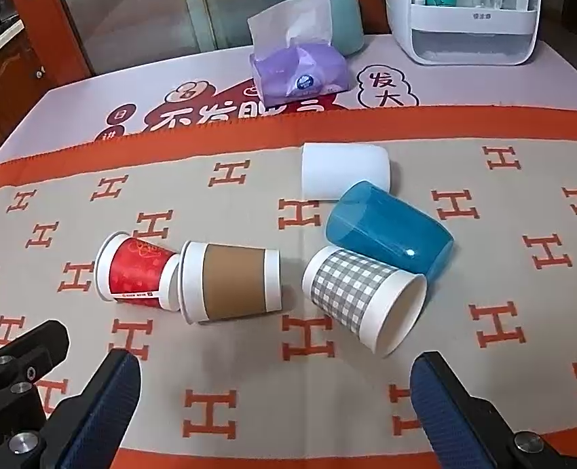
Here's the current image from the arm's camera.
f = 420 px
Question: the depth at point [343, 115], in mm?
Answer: 588

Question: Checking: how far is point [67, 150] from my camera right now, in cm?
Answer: 64.3

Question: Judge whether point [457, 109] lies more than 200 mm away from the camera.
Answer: yes

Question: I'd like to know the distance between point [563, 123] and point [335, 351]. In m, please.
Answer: 0.507

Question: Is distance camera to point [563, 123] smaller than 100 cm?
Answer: yes

